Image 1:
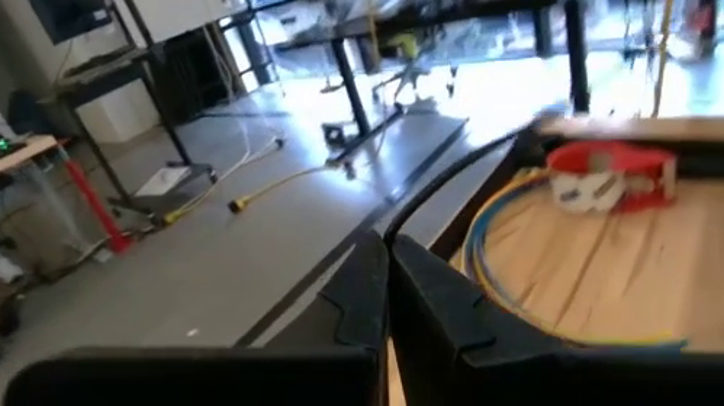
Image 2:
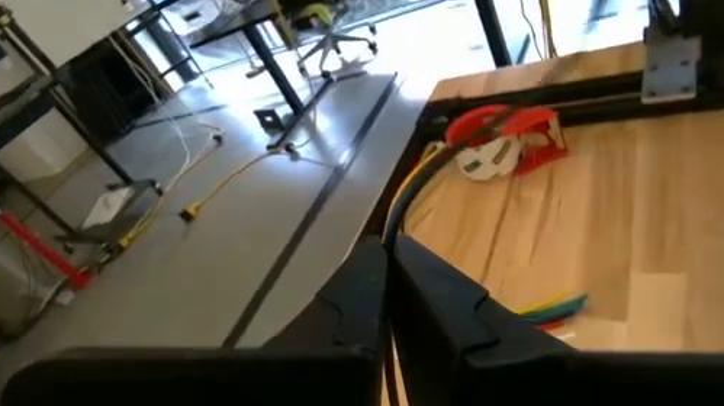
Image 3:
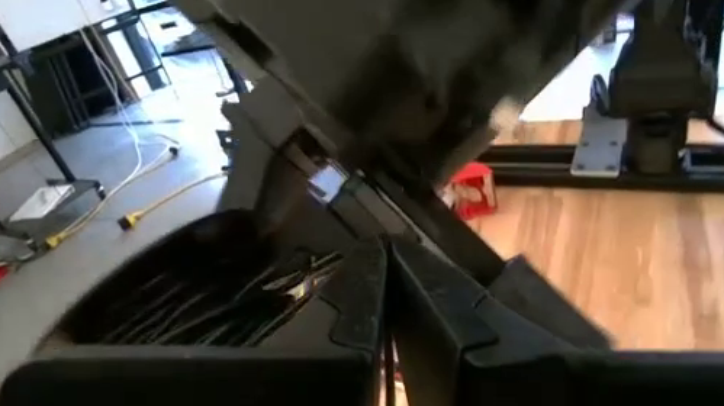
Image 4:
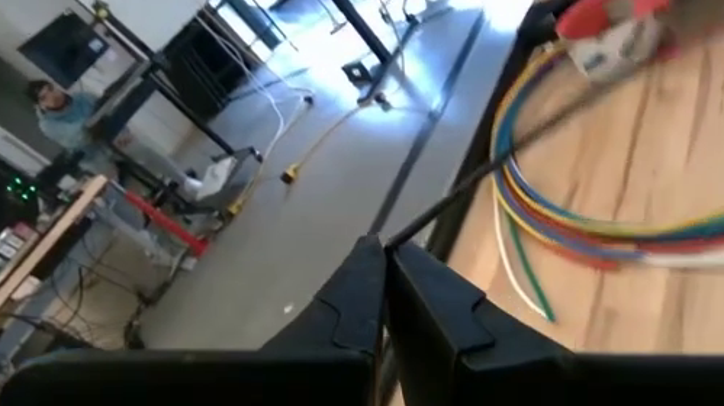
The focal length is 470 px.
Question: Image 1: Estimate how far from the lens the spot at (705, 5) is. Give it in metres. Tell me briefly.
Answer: About 2.71 m.

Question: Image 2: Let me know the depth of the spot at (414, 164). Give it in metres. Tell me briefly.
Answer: Its depth is about 0.67 m.

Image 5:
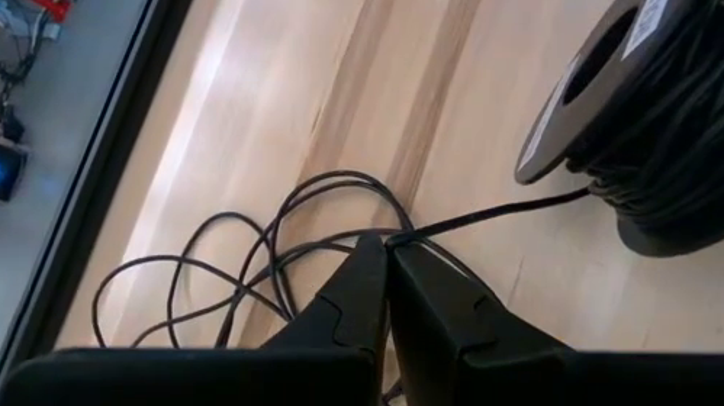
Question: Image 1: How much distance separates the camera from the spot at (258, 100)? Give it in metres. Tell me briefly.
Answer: Roughly 4.67 m.

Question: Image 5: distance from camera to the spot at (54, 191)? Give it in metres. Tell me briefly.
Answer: Close to 1.93 m.

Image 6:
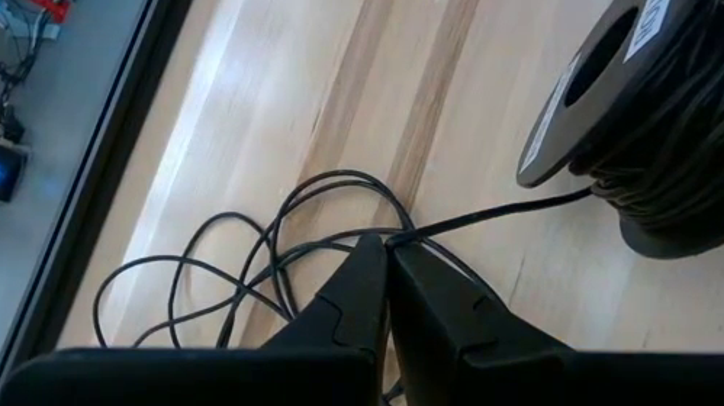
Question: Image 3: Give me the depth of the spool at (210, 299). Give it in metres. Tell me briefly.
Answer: Its depth is about 0.14 m.

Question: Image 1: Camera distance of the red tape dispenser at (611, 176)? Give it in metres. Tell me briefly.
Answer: The camera is 0.55 m from the red tape dispenser at (611, 176).

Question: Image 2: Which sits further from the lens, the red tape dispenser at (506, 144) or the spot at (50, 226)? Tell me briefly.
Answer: The spot at (50, 226), I'd say.

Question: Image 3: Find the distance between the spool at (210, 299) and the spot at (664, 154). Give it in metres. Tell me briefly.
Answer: Looks like 0.55 m.

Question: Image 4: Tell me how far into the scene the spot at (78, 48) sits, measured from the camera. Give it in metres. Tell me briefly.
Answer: The camera is 2.61 m from the spot at (78, 48).

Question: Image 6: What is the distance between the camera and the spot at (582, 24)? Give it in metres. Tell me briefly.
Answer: The spot at (582, 24) sits about 0.16 m away.

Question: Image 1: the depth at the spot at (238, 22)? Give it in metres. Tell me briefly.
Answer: Looks like 4.24 m.

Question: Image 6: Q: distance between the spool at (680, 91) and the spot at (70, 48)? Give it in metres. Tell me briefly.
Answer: It comes to 2.74 m.

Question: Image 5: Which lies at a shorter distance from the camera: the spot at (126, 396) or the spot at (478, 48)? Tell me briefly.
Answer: Going with the spot at (126, 396).

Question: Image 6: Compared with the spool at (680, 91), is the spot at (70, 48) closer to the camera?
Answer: No

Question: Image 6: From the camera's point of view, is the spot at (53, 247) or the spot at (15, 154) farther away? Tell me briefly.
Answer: The spot at (15, 154) is farther.

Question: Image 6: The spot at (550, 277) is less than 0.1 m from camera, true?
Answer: No

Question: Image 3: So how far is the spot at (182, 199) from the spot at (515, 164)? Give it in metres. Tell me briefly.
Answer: 2.42 m or so.

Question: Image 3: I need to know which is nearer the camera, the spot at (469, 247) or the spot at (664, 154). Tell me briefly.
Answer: The nearer one is the spot at (469, 247).

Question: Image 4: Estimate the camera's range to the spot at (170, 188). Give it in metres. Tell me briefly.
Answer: Depth: 3.40 m.

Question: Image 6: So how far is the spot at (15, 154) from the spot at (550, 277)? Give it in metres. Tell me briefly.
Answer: Somewhere around 2.67 m.

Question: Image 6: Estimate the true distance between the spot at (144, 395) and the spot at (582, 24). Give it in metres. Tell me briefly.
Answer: About 0.18 m.

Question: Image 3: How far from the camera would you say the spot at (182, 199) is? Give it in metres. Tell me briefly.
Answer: Close to 2.70 m.

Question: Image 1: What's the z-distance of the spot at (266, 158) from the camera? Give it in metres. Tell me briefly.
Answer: Depth: 3.41 m.

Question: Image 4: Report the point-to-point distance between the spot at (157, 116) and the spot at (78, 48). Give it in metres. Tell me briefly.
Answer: ~1.20 m

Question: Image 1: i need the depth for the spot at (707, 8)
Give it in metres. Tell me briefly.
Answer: 2.70 m.

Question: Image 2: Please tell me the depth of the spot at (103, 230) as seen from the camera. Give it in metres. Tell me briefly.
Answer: Its depth is about 2.89 m.

